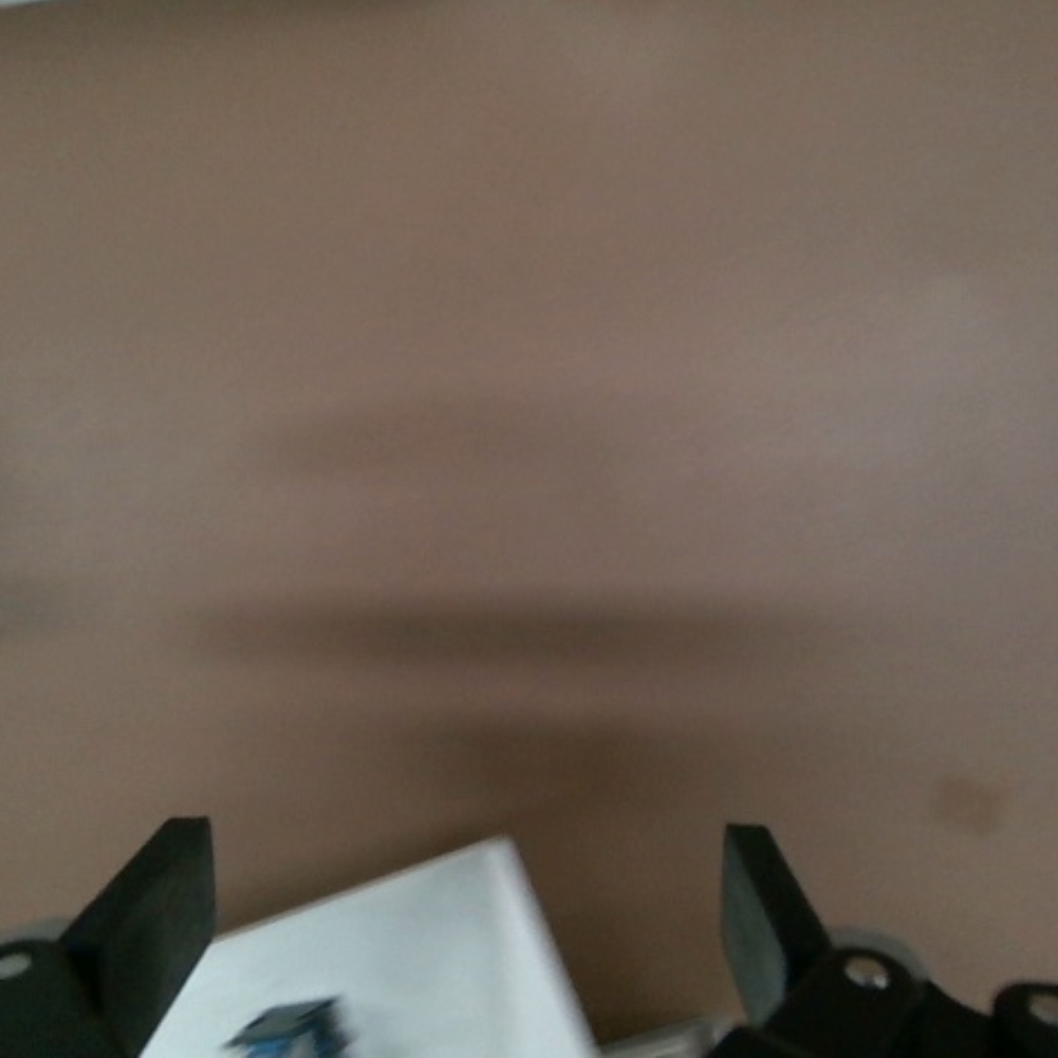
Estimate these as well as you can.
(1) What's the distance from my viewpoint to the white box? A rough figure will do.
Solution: 33 centimeters
